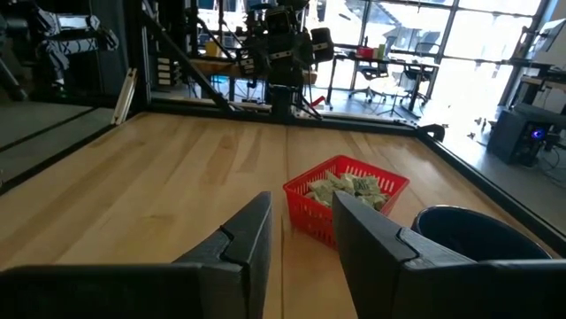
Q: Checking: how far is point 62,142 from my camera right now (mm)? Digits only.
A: 536
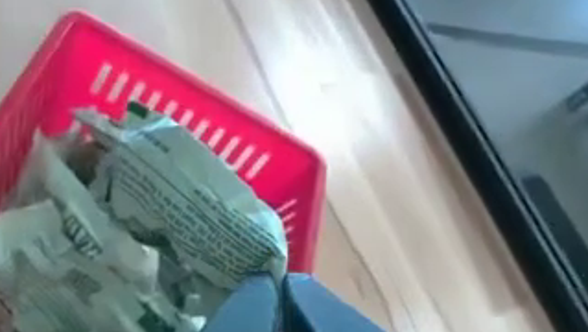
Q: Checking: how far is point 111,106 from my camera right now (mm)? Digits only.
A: 228
